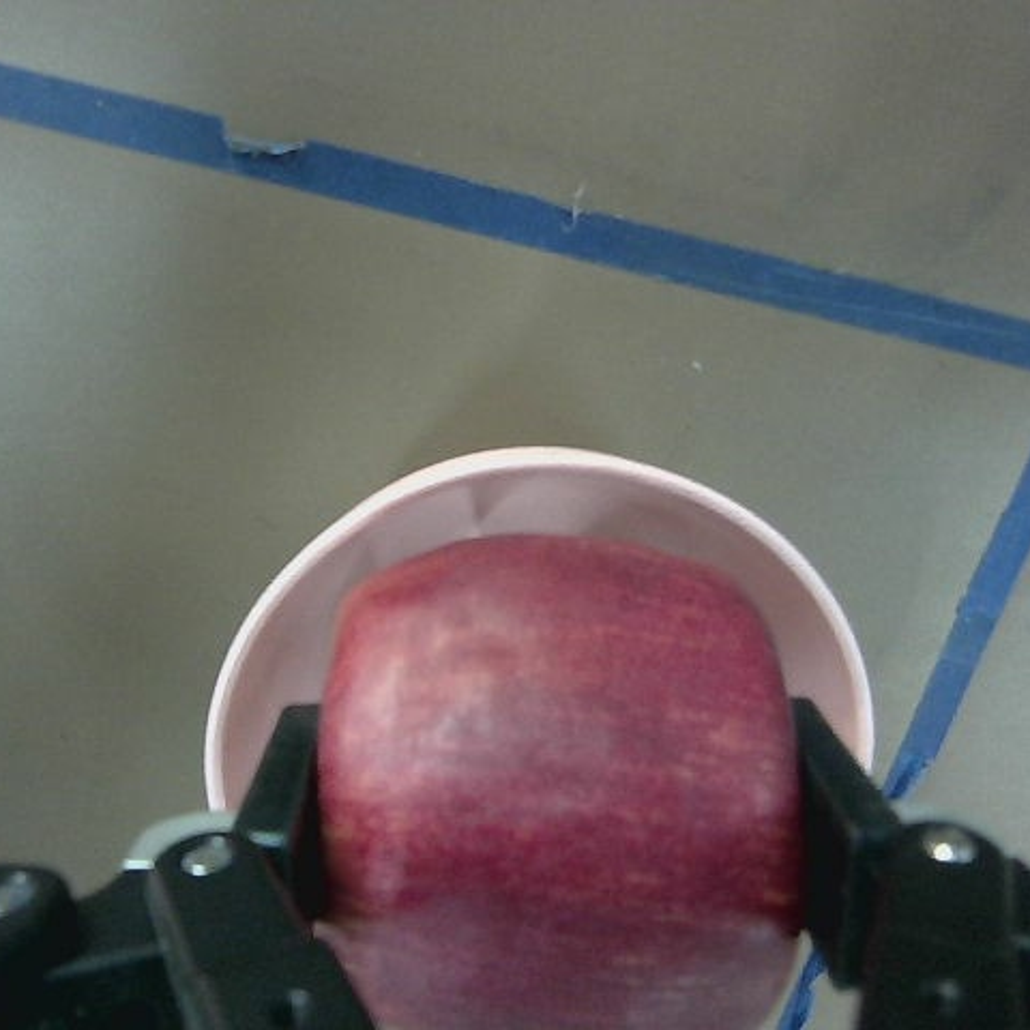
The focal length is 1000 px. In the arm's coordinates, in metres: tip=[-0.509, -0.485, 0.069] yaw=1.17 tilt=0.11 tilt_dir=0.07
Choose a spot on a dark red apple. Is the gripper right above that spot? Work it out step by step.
Dark red apple: pixel (554, 743)
Where the gripper would land: (544, 755)
Offset right in the picture ≈ -0.001 m
Offset up in the picture ≈ 0.019 m
Picture right, in the arm's axes = (cos(yaw), sin(yaw)) = (cos(1.17), sin(1.17)) = (0.390, 0.921)
Picture up, in the arm's axes = (-sin(yaw), cos(yaw)) = (-0.921, 0.390)
Move = offset right × picture right + offset up × picture up = -0.001 × (0.390, 0.921) + 0.019 × (-0.921, 0.390) = (-0.018, 0.006) m
Goal = tip + move = (-0.509, -0.485) + (-0.018, 0.006) = (-0.527, -0.479) m
Distance to move = √((-0.018)² + 0.006²) = 0.019 m
Lined up (within 0.02 m)? 0.019 < 0.02, so yes
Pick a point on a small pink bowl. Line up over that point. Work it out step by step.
Small pink bowl: pixel (627, 496)
Where the gripper would land: (544, 755)
Offset right in the picture ≈ 0.023 m
Offset up in the picture ≈ 0.024 m
Picture right, in the arm's axes = (cos(yaw), sin(yaw)) = (cos(1.17), sin(1.17)) = (0.390, 0.921)
Picture up, in the arm's axes = (-sin(yaw), cos(yaw)) = (-0.921, 0.390)
Move = offset right × picture right + offset up × picture up = 0.023 × (0.390, 0.921) + 0.024 × (-0.921, 0.390) = (-0.013, 0.031) m
Goal = tip + move = (-0.509, -0.485) + (-0.013, 0.031) = (-0.522, -0.454) m
Distance to move = √((-0.013)² + 0.031²) = 0.034 m
Lined up already (within 0.02 m)? 0.034 ≥ 0.02, so no
